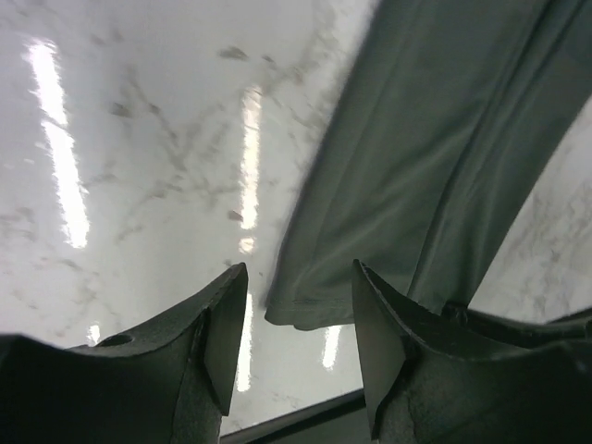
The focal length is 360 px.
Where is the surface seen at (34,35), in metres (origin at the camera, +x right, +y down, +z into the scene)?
(-0.112, -0.079, 0.150)

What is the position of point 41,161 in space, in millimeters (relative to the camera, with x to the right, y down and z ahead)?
(-124, -30, 171)

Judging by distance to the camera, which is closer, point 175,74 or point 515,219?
point 175,74

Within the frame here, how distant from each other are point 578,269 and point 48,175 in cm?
59.1

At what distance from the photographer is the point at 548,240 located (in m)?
0.413

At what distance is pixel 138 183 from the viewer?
7.67 inches

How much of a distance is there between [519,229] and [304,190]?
10.37 inches

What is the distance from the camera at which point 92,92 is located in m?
0.167

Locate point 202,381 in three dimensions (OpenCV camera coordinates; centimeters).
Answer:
(-2.3, 3.7, 8.4)

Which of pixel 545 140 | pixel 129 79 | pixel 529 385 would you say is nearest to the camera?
pixel 529 385

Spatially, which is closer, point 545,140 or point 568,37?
point 568,37

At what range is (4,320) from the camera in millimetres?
197

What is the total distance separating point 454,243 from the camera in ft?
1.079

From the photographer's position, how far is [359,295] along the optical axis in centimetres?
12.9

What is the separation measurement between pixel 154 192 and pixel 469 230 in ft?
0.878

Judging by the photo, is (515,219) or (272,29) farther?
(515,219)

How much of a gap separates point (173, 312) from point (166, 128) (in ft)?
0.411

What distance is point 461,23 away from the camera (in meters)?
0.230

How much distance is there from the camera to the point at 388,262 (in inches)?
12.15

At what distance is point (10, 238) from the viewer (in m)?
0.180

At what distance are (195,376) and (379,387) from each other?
0.048m

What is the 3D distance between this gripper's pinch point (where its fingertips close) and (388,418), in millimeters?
72

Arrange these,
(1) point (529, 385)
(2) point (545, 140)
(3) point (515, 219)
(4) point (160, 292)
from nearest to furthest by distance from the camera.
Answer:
1. (1) point (529, 385)
2. (4) point (160, 292)
3. (2) point (545, 140)
4. (3) point (515, 219)

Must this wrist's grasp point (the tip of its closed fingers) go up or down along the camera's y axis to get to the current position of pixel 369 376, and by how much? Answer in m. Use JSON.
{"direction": "down", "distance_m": 0.028}

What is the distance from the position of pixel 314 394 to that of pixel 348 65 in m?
0.296

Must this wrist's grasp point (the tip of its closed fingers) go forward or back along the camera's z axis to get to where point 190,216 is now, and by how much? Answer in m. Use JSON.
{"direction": "forward", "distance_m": 0.067}

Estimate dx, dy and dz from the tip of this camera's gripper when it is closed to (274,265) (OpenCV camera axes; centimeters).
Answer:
(-1.8, 1.1, 11.0)
